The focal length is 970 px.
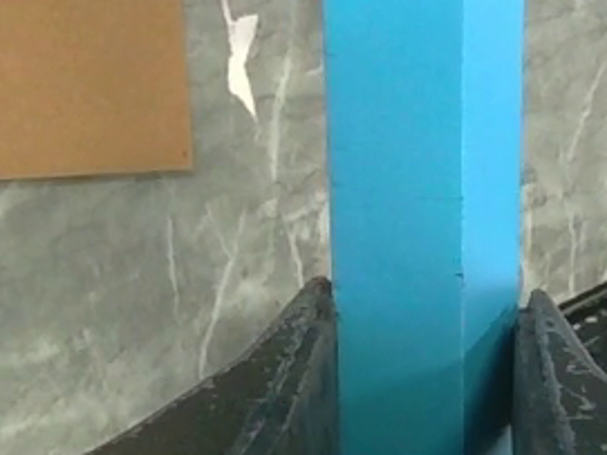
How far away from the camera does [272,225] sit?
0.319 metres

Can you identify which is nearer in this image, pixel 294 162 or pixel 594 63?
pixel 294 162

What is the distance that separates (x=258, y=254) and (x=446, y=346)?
7.93 inches

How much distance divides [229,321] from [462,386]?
0.198 m

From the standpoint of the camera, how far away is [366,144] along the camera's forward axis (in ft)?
0.381

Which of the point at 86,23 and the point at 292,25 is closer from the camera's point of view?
the point at 86,23

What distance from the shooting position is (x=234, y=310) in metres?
0.313

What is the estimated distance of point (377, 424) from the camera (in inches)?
4.87

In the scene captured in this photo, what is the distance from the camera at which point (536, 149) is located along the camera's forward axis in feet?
1.240

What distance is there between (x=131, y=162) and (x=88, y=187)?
1.4cm

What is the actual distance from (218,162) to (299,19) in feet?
0.186

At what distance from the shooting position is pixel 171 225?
30.3cm

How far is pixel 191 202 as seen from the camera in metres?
0.306

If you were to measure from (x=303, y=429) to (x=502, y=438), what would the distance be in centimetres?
4.7

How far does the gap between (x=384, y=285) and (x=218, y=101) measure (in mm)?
199

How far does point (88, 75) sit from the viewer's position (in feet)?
0.938

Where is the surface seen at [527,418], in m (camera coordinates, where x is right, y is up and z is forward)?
(0.024, -0.020, 0.101)

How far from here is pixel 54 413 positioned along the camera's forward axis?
0.286 metres

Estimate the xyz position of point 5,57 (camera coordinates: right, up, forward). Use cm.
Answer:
(-7.8, 4.6, 27.6)

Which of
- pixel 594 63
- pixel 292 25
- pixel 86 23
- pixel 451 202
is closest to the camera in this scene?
pixel 451 202

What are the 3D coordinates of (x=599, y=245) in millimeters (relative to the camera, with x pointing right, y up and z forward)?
(125, -8, 395)

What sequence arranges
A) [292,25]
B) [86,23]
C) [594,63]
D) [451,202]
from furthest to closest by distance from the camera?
[594,63] → [292,25] → [86,23] → [451,202]
